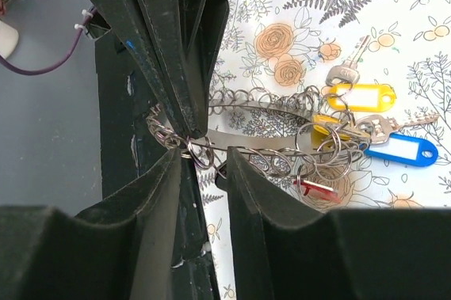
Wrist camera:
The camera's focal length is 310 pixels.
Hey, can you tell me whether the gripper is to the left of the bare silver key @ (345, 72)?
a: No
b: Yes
b
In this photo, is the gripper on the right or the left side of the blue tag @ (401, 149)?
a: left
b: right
a
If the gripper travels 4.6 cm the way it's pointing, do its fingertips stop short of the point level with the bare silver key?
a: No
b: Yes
b
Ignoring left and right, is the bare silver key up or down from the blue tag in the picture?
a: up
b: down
a
